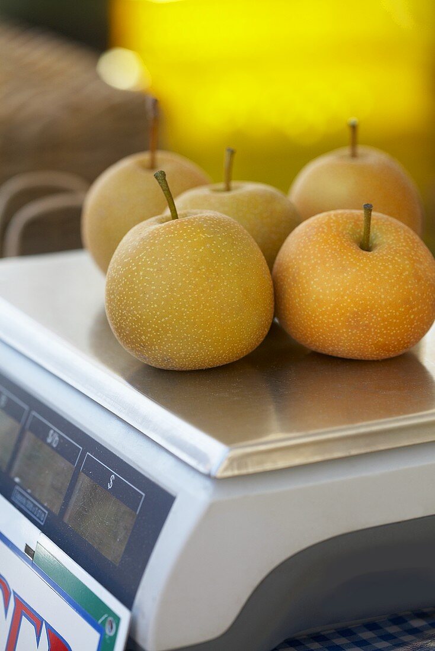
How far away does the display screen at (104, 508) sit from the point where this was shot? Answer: About 55.8 centimeters
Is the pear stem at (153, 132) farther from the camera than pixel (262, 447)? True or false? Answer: True
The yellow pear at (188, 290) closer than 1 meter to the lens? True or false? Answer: True
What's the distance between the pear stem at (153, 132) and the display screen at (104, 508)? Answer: About 26.0 centimeters
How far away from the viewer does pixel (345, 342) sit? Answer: About 59.8 centimeters
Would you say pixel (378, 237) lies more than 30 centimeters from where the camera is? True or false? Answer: True
